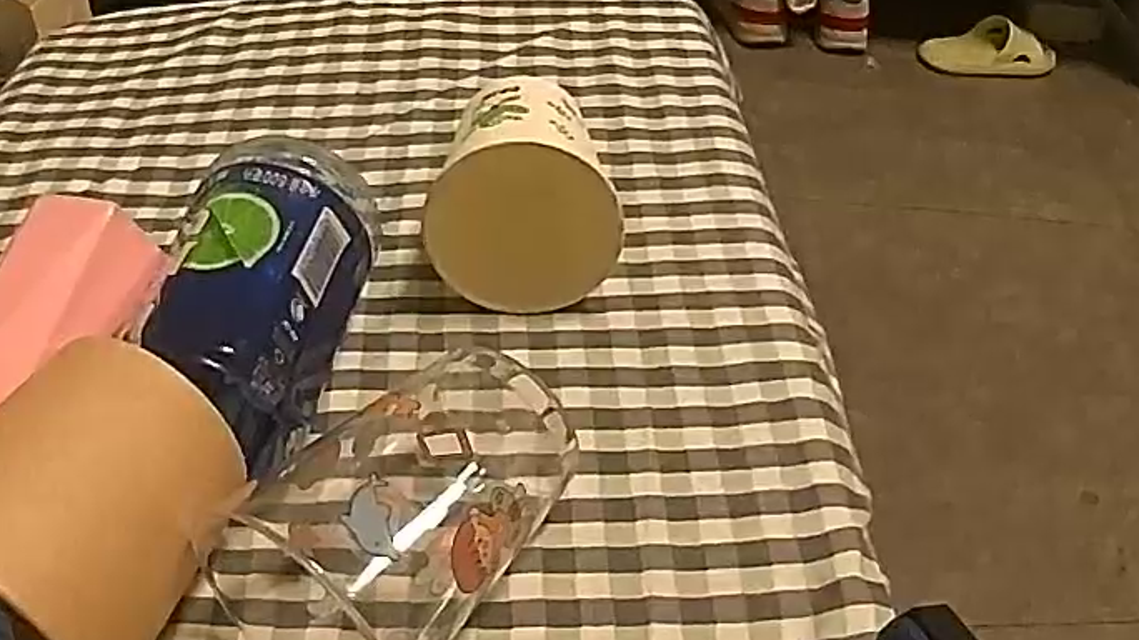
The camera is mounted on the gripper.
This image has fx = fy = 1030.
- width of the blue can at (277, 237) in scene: 0.06 metres
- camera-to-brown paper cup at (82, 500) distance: 0.25 metres
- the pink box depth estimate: 0.33 metres
